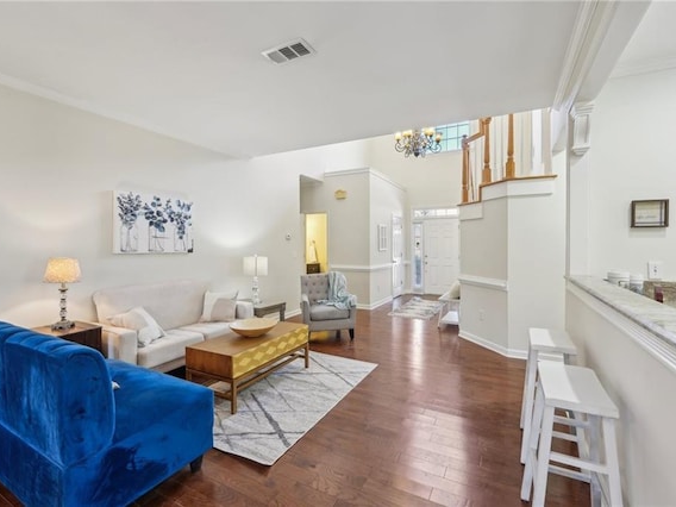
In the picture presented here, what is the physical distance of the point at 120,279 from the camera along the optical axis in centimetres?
347

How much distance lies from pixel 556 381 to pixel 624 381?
0.29 meters

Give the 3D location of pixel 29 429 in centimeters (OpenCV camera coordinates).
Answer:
(-149, 85, 157)

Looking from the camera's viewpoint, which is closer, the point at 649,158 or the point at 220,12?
the point at 220,12

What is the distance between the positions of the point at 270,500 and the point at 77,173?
130 inches

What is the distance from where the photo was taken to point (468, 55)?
7.58 ft

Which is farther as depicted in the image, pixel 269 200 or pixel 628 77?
pixel 269 200

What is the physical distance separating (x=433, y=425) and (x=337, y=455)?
0.80 meters

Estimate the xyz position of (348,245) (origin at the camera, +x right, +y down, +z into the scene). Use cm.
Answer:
(23, -17, 696)

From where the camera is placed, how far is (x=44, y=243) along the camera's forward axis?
9.50 feet

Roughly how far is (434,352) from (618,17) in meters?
3.43

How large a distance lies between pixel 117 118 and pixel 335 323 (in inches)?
138

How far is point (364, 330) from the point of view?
510 cm

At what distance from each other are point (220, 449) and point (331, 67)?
2.90 m

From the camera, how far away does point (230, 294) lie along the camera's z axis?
4.05 meters

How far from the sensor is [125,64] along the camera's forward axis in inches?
97.2

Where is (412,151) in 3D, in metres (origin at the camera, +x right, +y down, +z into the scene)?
(1.36, -1.85, 5.78)

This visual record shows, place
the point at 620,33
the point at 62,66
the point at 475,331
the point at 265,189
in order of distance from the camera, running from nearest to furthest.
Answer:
the point at 620,33, the point at 62,66, the point at 475,331, the point at 265,189

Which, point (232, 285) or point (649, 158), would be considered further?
point (232, 285)

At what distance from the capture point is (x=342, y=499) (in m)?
1.75

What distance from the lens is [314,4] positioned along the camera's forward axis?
183 centimetres

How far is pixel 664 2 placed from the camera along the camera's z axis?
2.02 meters

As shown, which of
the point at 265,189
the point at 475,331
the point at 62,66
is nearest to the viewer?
the point at 62,66
